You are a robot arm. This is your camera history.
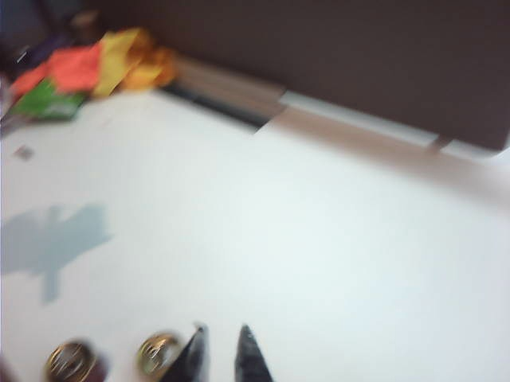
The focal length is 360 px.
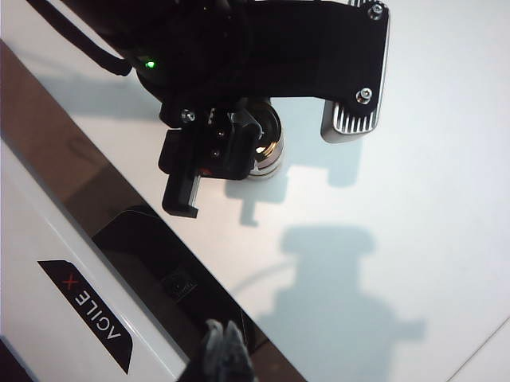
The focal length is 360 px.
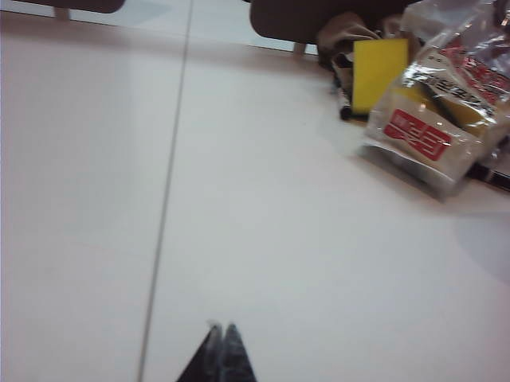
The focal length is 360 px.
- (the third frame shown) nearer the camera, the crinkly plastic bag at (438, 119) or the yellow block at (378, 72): the crinkly plastic bag
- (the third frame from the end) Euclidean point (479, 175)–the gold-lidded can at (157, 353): 0.565 m
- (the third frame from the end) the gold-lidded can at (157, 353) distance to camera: 0.396 m
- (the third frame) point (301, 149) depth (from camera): 0.402 m
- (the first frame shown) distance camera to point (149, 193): 0.642 m
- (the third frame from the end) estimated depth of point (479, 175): 0.613 m
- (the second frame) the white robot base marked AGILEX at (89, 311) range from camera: 0.379 m
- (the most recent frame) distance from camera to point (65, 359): 0.189 m
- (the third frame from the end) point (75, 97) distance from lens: 0.896 m
